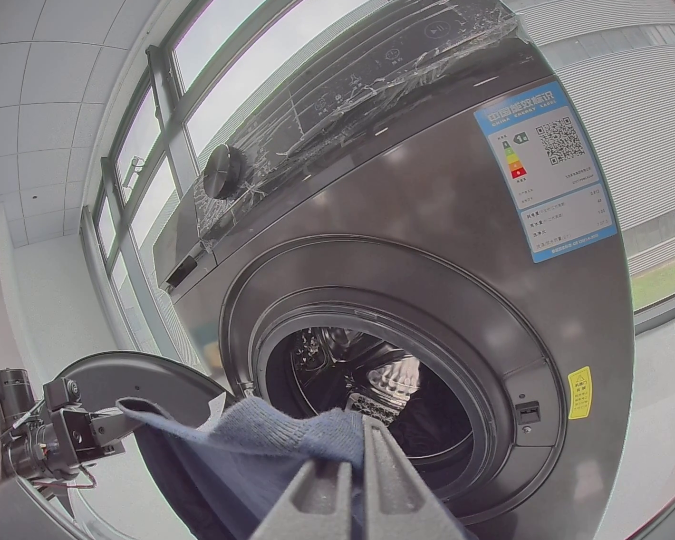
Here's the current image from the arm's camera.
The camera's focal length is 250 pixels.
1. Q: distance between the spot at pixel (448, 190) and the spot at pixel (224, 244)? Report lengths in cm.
24.4cm
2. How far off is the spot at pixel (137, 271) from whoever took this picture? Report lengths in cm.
223.1cm
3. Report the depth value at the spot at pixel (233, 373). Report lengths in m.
0.370m
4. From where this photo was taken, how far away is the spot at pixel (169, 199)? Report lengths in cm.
166.1cm
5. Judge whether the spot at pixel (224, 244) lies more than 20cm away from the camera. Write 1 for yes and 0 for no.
1
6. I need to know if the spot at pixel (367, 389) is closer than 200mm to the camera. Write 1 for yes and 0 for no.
0
